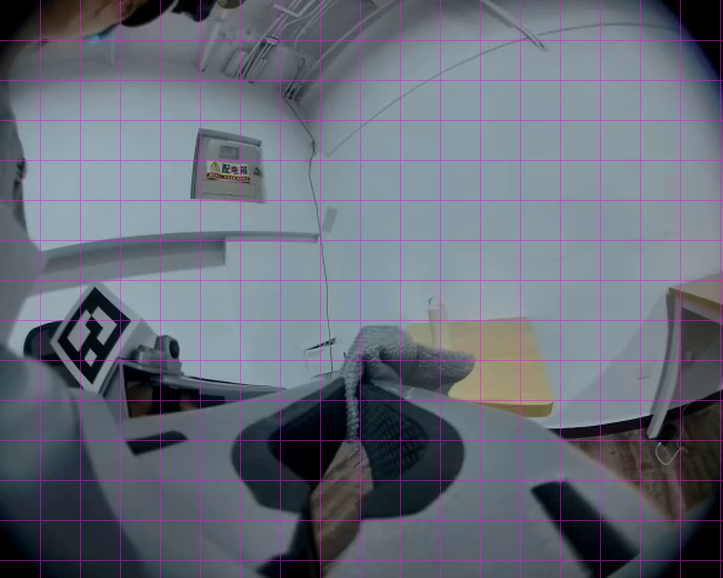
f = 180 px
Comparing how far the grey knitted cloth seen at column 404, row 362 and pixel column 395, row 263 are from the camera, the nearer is the grey knitted cloth seen at column 404, row 362.
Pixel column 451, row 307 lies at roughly 35.9 inches from the camera.
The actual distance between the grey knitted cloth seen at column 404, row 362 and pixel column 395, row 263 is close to 39.9 inches.
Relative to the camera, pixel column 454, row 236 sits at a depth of 33.4 inches.
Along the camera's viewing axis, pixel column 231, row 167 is 35.4 inches out.
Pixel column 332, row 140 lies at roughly 49.2 inches from the camera.
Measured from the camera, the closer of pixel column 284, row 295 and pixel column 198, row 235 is pixel column 198, row 235.
